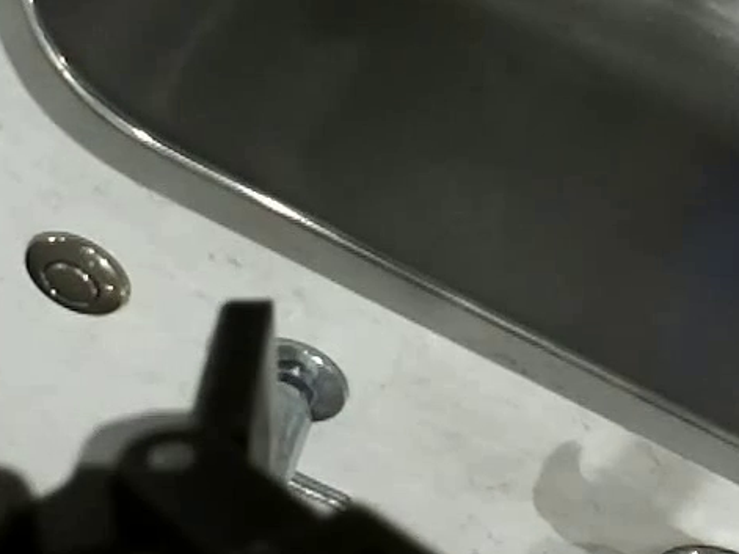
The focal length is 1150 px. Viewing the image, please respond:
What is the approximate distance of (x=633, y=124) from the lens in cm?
56.2

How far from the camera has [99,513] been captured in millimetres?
114

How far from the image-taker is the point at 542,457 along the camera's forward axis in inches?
19.24

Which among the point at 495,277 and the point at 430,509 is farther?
the point at 430,509

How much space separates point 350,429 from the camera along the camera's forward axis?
20.08 inches

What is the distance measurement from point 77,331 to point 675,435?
26.0 cm

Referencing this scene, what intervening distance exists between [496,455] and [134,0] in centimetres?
24.3

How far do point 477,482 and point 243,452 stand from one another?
0.398 metres

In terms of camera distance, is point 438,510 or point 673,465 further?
point 438,510

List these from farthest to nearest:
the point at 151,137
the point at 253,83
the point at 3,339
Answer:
the point at 3,339, the point at 253,83, the point at 151,137

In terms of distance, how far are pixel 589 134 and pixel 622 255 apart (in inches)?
2.73

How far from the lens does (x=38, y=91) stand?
424mm

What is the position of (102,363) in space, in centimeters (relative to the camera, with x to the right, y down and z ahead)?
(-12.1, 3.9, 52.6)

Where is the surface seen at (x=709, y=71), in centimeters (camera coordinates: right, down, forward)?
(17.0, -10.3, 57.0)

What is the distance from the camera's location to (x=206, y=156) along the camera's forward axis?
0.452m

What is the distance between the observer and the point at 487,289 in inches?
18.62

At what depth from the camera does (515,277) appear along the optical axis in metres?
0.482

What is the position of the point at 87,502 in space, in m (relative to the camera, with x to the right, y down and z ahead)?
(-0.028, 0.023, 0.117)

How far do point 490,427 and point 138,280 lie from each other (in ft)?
0.520

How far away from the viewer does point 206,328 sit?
19.19 inches

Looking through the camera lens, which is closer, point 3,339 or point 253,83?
point 253,83

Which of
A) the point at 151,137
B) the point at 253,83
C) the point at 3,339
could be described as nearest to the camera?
the point at 151,137

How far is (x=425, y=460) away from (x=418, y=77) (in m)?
0.173
